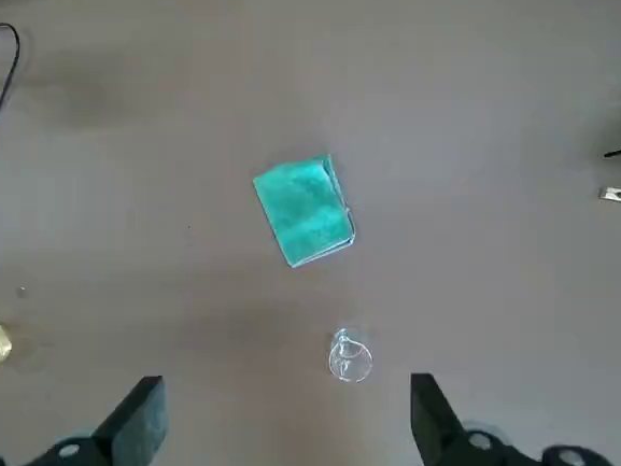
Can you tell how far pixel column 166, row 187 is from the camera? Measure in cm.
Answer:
64.2 centimeters.
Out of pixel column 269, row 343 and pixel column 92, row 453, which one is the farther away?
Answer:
Pixel column 269, row 343.
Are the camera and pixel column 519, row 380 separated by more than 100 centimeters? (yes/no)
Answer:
No.
